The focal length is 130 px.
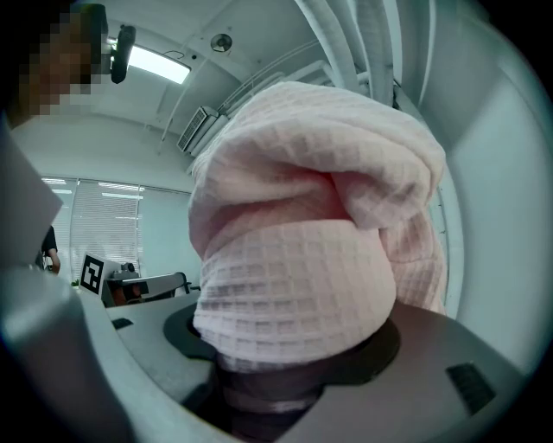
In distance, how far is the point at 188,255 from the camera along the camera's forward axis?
194.3cm

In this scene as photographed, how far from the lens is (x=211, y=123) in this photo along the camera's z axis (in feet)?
4.641

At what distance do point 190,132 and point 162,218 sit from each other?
1395 millimetres

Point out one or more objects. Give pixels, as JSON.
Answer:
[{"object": "pink garment", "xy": [302, 260]}]

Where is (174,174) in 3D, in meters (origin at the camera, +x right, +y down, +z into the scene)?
(-1.849, -0.832, 1.913)

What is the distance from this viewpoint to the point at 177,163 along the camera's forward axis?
6.462 ft

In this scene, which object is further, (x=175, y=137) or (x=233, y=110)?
(x=175, y=137)

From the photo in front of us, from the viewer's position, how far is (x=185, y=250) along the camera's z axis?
191.7 centimetres

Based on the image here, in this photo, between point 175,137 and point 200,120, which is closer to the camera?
point 200,120

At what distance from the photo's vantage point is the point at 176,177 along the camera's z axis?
1948mm

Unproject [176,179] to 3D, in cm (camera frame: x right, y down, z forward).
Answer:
(-180.3, -74.0, 194.8)

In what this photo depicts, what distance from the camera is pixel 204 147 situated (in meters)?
1.709

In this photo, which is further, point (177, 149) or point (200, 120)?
point (177, 149)

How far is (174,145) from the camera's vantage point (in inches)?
75.83

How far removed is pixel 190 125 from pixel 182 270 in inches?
87.92

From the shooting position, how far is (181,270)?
5.885 feet

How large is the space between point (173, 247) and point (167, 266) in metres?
0.335

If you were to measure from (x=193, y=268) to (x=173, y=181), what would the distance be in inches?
61.99
